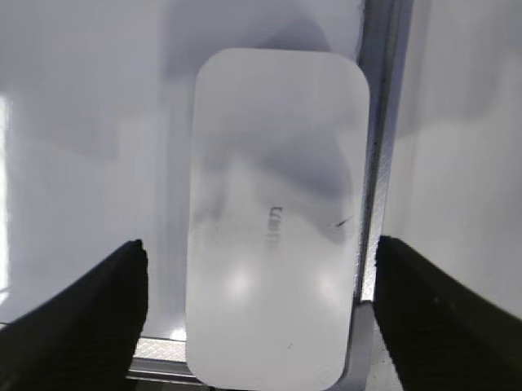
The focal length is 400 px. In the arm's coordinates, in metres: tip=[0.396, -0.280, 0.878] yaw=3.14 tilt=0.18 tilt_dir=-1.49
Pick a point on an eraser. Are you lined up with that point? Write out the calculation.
Eraser: pixel (278, 187)
Where the gripper would land: (258, 236)
Gap right in the picture ~ 0.007 m
Gap up in the picture ~ 0.017 m
Picture right, in the arm's axes = (cos(yaw), sin(yaw)) = (cos(3.14), sin(3.14)) = (-1.000, 0.002)
Picture up, in the arm's axes = (-sin(yaw), cos(yaw)) = (-0.002, -1.000)
Move = gap right * picture right + gap up * picture up = 0.007 * (-1.000, 0.002) + 0.017 * (-0.002, -1.000) = (-0.007, -0.017) m
Target = tip + move = (0.396, -0.280) + (-0.007, -0.017) = (0.389, -0.297) m
Length of the move = sqrt((-0.007)**2 + (-0.017)**2) = 0.018 m
Lined up (within 0.02 m)? 0.018 < 0.02, so yes
